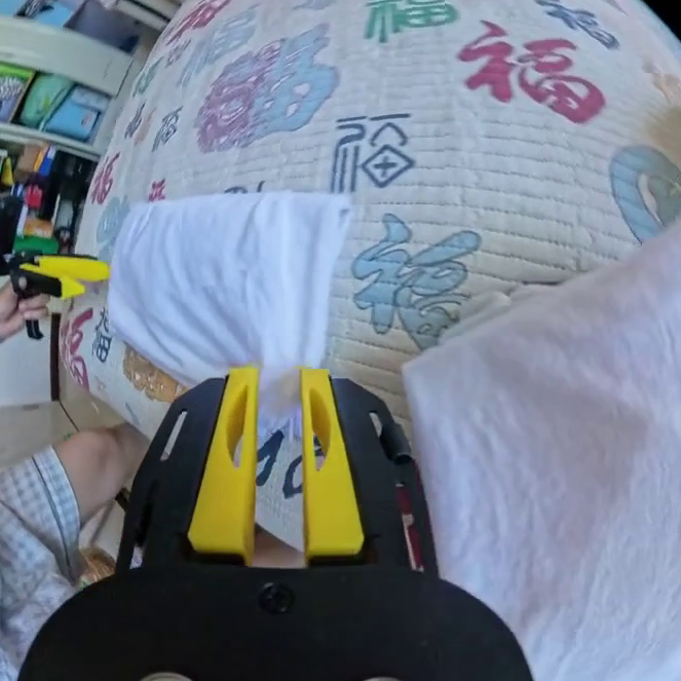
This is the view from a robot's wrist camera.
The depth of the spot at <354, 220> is 0.20 m.
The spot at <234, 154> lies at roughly 0.25 m from the camera.
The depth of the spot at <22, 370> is 1.42 m.
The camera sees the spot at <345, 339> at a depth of 0.20 m.
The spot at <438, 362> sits 0.13 m from the camera.
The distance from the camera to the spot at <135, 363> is 0.32 m.
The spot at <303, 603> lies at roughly 0.04 m from the camera.
